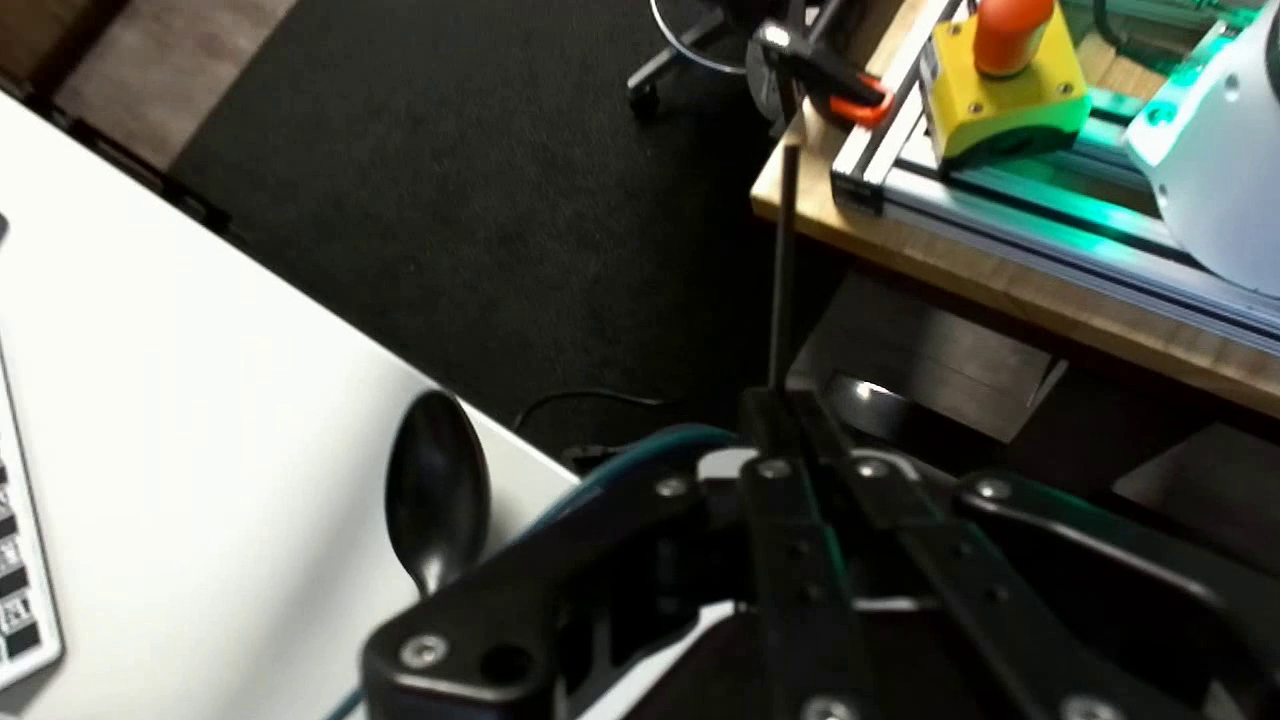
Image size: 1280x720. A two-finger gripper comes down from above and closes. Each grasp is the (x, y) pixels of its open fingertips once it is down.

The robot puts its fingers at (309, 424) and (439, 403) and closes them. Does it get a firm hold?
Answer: No

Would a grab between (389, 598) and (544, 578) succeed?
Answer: No

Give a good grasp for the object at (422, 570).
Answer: [[379, 508], [529, 478]]

